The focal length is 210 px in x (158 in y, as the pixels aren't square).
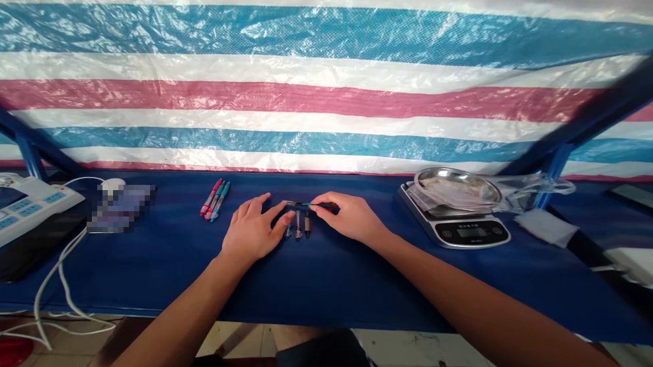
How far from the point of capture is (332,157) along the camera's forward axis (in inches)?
21.27

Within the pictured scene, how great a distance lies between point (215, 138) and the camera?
473 mm

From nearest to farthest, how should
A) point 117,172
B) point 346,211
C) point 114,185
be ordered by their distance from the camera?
point 346,211 → point 114,185 → point 117,172

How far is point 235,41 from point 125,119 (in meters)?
0.337

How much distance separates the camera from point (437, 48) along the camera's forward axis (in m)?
0.351

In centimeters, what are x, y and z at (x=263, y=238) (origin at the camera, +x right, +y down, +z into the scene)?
(-10.6, 12.2, 33.1)

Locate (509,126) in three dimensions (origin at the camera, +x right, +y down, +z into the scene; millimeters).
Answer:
(352, -149, 476)

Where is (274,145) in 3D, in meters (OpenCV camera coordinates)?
(-0.132, -0.125, 0.502)

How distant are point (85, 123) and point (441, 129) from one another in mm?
796

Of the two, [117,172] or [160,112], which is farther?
[117,172]

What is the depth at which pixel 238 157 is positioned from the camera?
51.7 cm

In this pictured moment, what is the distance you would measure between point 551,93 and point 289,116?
1.502ft

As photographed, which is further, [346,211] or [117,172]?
[117,172]

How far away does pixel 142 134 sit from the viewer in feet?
1.436

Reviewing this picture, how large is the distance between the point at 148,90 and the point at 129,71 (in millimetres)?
46

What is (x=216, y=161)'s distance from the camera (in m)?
0.513

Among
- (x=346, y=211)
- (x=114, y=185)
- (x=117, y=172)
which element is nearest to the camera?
(x=346, y=211)

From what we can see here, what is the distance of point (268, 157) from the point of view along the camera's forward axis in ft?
1.715

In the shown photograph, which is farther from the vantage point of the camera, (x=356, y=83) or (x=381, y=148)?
(x=381, y=148)

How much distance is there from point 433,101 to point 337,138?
0.198m

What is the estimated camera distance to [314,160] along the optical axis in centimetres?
54.1

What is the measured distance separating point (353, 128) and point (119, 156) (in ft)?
2.041

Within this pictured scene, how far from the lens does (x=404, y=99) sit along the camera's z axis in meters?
0.413
